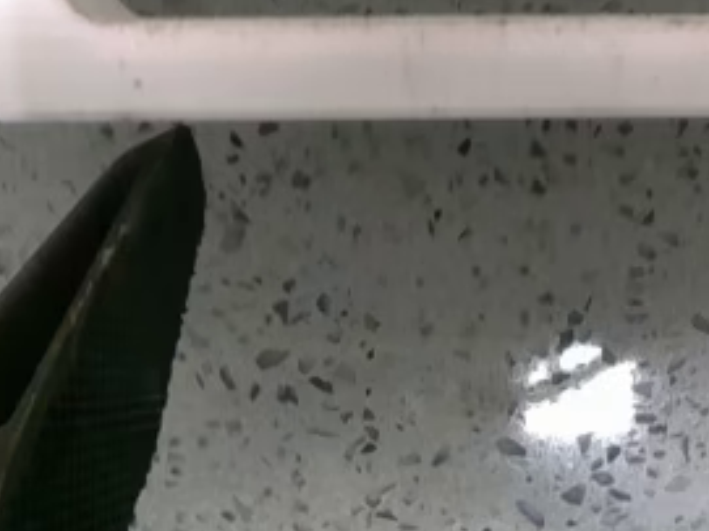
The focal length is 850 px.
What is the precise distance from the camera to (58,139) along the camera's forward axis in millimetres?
138

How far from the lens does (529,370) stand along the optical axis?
141mm

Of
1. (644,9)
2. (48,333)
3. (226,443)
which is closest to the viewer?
(48,333)

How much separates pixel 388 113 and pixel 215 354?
6.2cm

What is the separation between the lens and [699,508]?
0.144 m

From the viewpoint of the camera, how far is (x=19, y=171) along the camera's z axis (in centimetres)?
14.0

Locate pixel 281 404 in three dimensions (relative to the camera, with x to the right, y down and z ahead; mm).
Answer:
(-12, 23, 147)

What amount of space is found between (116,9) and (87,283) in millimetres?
38

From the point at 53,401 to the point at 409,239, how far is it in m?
0.069

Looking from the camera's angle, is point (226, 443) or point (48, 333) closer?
point (48, 333)

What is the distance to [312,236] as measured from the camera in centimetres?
13.8

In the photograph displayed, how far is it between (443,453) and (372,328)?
0.083 ft

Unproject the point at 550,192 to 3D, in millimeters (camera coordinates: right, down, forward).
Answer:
(31, -12, 132)

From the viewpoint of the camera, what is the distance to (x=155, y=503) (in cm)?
15.4

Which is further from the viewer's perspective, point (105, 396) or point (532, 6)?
point (532, 6)

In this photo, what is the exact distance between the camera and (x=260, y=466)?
0.150m

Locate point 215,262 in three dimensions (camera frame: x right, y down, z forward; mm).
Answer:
(-22, -1, 141)

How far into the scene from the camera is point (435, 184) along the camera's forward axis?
0.133 meters

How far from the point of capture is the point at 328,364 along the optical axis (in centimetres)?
14.4

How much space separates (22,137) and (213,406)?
0.053 meters

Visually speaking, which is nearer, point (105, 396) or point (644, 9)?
point (105, 396)

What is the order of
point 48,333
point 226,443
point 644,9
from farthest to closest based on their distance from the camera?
1. point 226,443
2. point 644,9
3. point 48,333

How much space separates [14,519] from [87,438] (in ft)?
0.045
